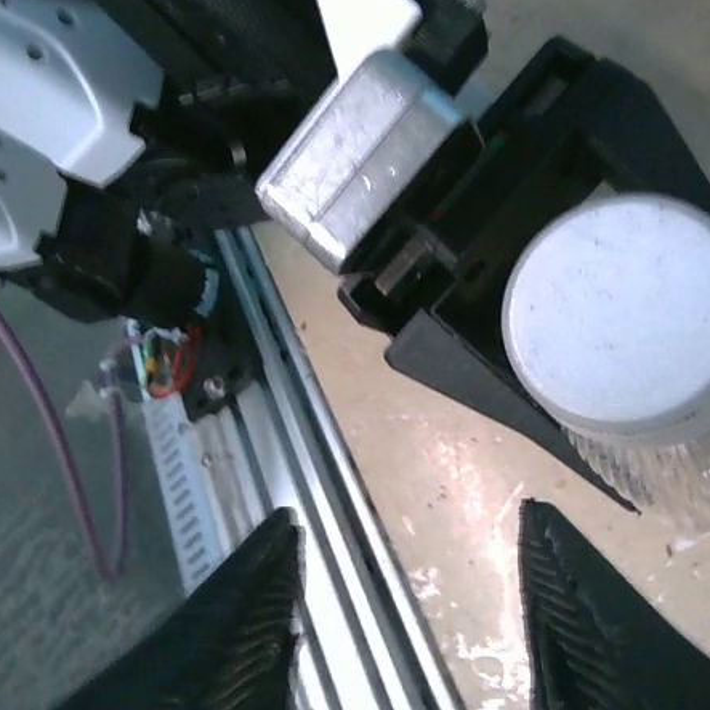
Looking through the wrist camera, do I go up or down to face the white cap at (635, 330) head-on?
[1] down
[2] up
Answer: [2]
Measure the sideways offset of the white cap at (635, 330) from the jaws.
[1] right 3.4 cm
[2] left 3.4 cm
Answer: [1]
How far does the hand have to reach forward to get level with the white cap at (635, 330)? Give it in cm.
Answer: 1.6 cm
